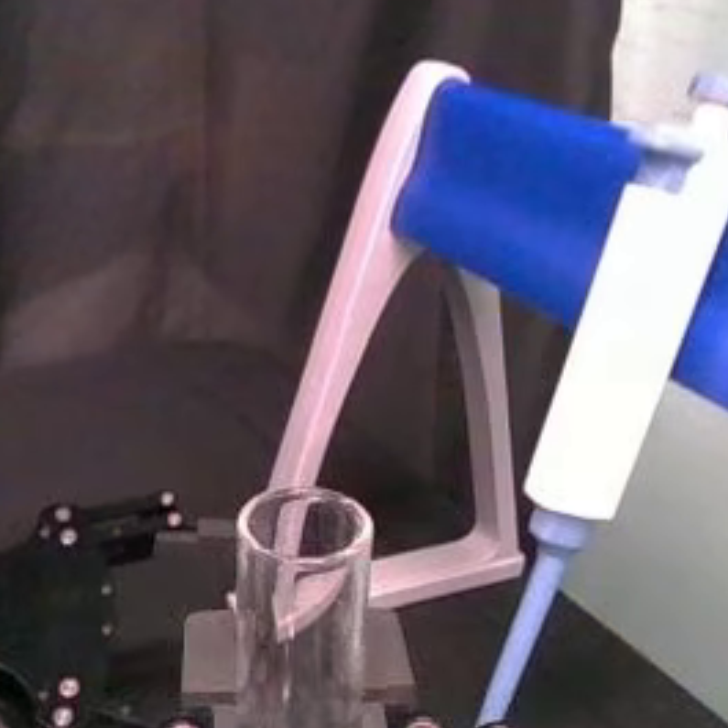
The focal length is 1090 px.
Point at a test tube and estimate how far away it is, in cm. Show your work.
Location: (300, 537)
Edge pixels: (237, 677), (361, 677)
Apparent size = 361 − 237 = 124 px
True size ≈ 1.6 cm
Depth = focal length × true size ÷ apparent size = 1090 × 1.6 ÷ 124 = 14.1 cm
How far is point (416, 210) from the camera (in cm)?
46.6
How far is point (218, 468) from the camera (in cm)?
69.8
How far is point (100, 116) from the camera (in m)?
0.783
